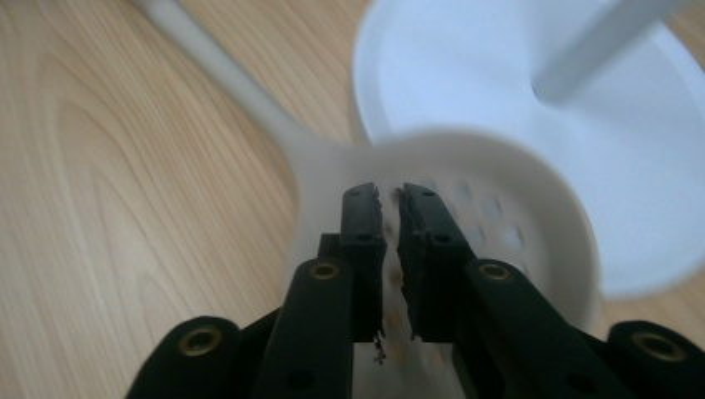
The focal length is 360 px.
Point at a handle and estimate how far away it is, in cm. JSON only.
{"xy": [263, 107], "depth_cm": 17.0}
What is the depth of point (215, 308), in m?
0.14
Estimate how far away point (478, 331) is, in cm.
6.8
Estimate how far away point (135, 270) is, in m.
0.14
